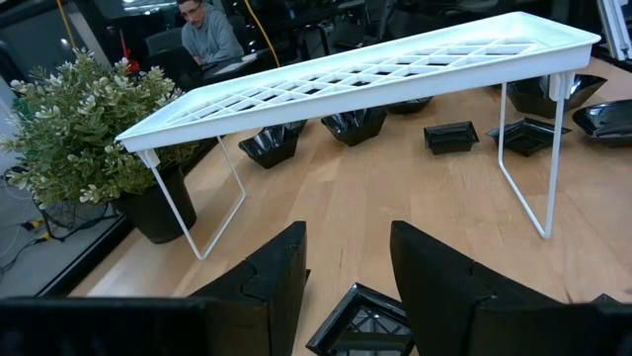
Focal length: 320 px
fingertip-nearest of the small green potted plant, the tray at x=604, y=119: The small green potted plant.
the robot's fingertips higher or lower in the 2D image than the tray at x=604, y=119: Lower.
